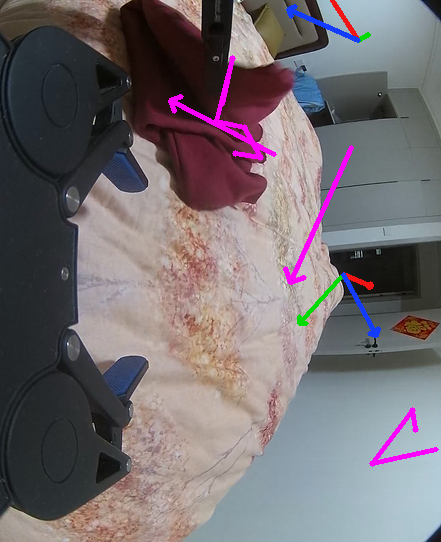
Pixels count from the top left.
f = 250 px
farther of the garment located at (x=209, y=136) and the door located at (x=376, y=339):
the door
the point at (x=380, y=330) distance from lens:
2039 mm
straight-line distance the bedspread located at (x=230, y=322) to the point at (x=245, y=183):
164 mm
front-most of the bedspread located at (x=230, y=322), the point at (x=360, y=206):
the bedspread located at (x=230, y=322)
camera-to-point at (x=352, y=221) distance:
2489 mm
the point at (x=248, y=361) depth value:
331 mm
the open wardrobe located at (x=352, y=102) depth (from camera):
2394 mm
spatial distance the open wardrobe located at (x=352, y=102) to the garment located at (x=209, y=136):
3610 mm
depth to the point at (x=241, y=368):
316 mm
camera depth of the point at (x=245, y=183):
269 mm
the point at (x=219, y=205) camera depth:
267 mm
